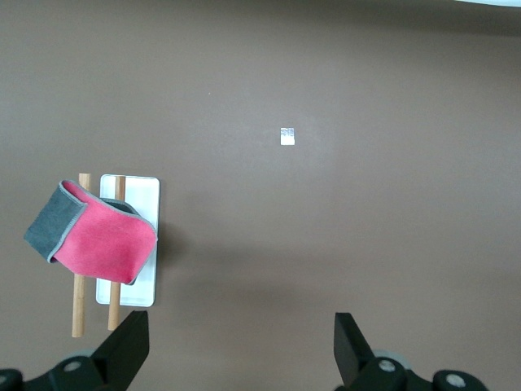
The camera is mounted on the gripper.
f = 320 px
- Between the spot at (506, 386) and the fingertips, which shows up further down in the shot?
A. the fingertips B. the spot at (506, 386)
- B. the spot at (506, 386)
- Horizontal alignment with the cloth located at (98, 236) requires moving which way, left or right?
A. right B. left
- B. left
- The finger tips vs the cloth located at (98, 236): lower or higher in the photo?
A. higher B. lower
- B. lower
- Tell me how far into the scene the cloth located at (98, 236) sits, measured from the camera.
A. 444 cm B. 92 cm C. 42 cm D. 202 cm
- C. 42 cm
